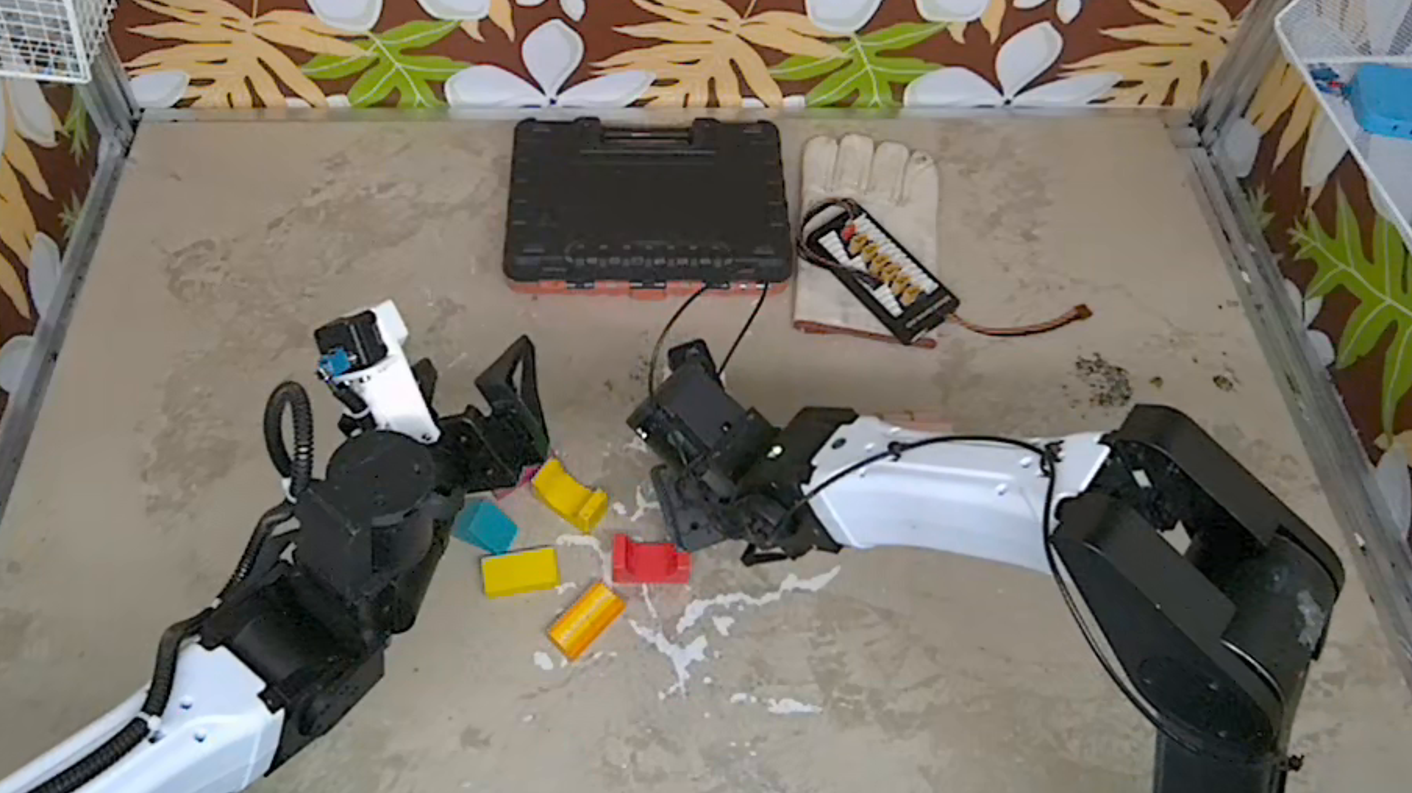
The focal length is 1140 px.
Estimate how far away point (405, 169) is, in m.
1.190
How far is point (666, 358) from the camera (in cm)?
103.6
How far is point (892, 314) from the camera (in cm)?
103.8
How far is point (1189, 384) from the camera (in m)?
1.030
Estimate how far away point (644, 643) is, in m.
0.877
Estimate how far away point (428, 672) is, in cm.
86.4
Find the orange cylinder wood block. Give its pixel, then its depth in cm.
(581, 626), 87.6 cm
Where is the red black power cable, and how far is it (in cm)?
(1081, 309), 106.8 cm
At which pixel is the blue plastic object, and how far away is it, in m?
(1390, 100), 0.875 m
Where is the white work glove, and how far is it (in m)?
(898, 189), 1.149 m
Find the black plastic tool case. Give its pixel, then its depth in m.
(703, 202), 1.103 m
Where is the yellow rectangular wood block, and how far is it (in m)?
(536, 570), 0.906 m
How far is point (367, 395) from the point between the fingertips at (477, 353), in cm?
12.3
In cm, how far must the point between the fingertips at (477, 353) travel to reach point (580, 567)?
22.6
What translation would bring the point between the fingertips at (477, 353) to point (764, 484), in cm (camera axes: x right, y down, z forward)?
18.4, 6.6, -11.6
